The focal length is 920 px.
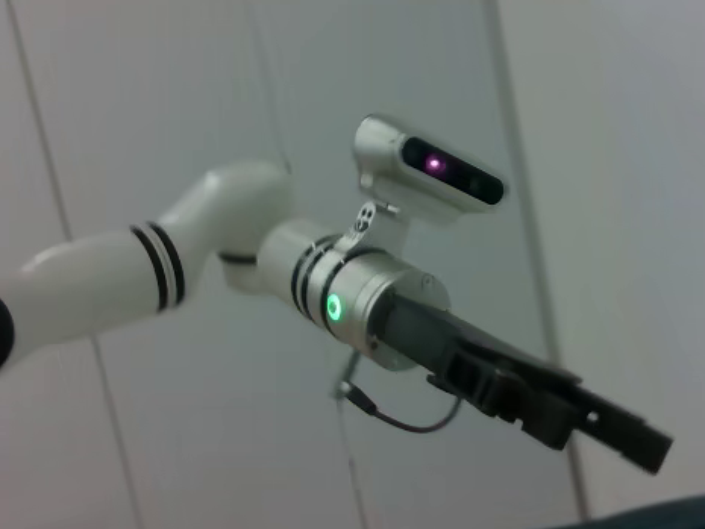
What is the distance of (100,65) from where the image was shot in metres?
1.385

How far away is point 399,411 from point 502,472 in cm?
19.2

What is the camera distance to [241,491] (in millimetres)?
1471

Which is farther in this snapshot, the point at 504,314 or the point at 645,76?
the point at 504,314

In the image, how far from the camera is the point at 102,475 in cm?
145.0

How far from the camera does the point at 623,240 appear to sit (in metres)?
1.029

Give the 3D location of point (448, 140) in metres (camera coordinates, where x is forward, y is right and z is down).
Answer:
(1.403, 0.147, -0.191)

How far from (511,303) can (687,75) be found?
0.599 metres

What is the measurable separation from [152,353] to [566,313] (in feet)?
2.074

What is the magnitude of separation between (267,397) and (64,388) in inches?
11.98

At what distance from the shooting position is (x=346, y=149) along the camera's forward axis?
1.397 m

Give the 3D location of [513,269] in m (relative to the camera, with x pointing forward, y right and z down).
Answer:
(1.376, 0.243, 0.007)

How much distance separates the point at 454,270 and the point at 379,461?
1.100ft

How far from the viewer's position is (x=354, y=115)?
1393 millimetres

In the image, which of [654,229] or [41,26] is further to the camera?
[41,26]

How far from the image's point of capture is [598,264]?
1.112m

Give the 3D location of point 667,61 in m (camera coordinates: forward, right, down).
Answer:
(0.863, 0.299, -0.193)

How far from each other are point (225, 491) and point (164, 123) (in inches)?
22.87

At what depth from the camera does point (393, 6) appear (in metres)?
1.380

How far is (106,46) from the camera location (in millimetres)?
1383
